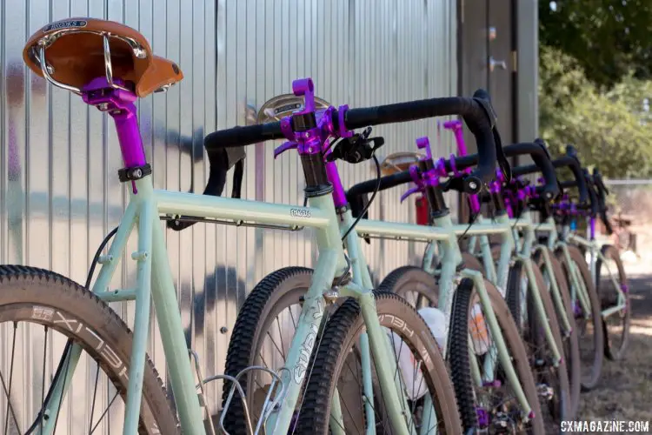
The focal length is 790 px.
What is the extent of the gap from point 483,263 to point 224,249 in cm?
134

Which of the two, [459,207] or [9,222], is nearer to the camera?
[9,222]

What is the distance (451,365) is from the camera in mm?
2457

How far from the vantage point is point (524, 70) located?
278 inches

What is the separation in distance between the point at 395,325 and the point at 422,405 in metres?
0.46

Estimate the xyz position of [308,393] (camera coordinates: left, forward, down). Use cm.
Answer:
(3, 155, 34)

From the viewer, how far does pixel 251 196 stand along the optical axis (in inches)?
98.4

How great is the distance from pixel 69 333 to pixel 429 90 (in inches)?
146

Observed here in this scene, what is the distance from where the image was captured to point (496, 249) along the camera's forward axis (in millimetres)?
3422

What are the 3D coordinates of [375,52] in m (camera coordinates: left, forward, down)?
(-0.23, 3.61, -0.75)

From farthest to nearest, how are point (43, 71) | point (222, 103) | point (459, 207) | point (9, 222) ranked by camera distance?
point (459, 207) > point (222, 103) > point (9, 222) > point (43, 71)

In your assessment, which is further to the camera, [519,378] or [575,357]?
[575,357]

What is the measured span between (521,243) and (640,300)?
6.01 m

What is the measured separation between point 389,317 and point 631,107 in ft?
88.2

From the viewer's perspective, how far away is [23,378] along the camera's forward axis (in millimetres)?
1595

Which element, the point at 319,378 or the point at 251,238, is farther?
the point at 251,238

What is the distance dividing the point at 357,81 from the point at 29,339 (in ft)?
6.79

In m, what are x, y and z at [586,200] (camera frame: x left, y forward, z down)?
(-1.37, 4.15, -0.09)

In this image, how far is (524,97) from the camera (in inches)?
278

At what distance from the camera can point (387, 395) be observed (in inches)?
71.8

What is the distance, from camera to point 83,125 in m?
1.77

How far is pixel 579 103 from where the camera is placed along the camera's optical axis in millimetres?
20391

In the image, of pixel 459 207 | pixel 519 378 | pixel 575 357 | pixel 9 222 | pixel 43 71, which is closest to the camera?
pixel 43 71
